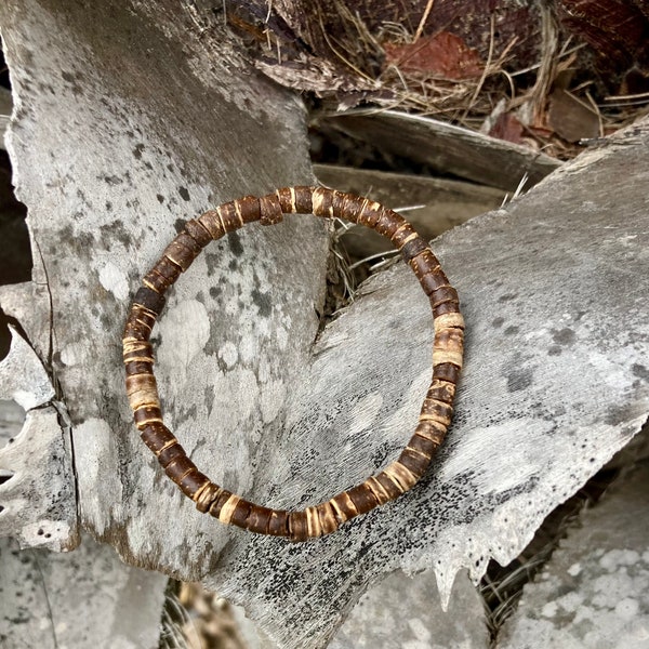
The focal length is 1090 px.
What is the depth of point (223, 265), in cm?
23.5
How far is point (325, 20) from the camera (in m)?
0.269
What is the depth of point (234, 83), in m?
0.249
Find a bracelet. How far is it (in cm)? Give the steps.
Pixel: (431, 405)
Edges: (259, 531), (330, 190)
Size in pixels = sqrt((330 - 259)^2 + (531 - 190)^2) = 348 px
True size ≈ 7.1 cm
Depth = focal length * true size / size in pixels = 1090 * 7.1 / 348 = 22.2 cm
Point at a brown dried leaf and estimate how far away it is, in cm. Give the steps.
Pixel: (436, 56)
Edges: (385, 52), (481, 62)
Size in pixels = sqrt((481 - 385)^2 + (62 - 52)^2) = 97 px
True size ≈ 2.5 cm
Depth = focal length * true size / size in pixels = 1090 * 2.5 / 97 = 28.1 cm
